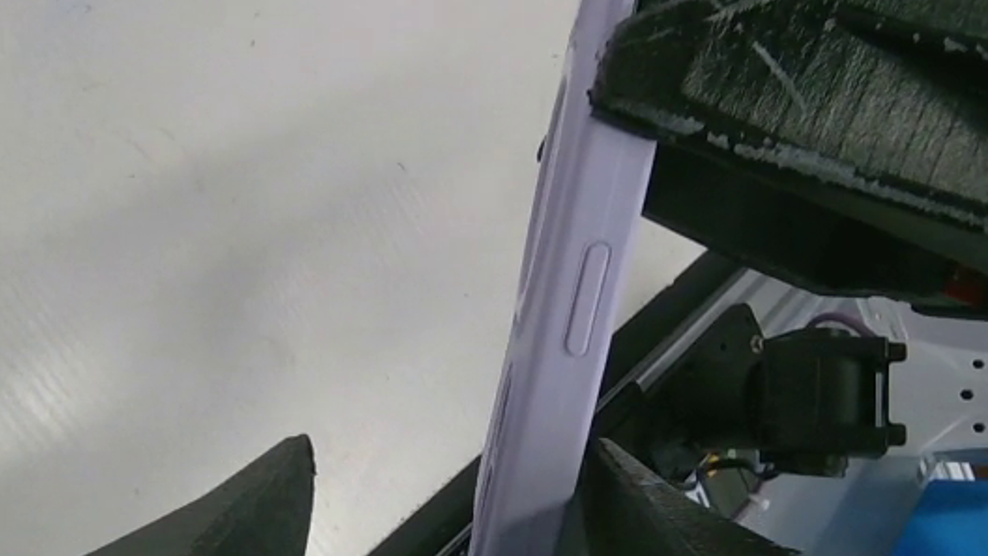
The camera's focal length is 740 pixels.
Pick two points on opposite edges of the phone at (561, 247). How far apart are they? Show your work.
Physical size ≈ 1.7 cm
Edges: (529, 240), (623, 262)
Apparent size = √((623 - 529)² + (262 - 240)²) = 97 px
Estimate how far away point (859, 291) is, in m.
0.183
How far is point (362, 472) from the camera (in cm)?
40.2
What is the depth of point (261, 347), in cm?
37.3
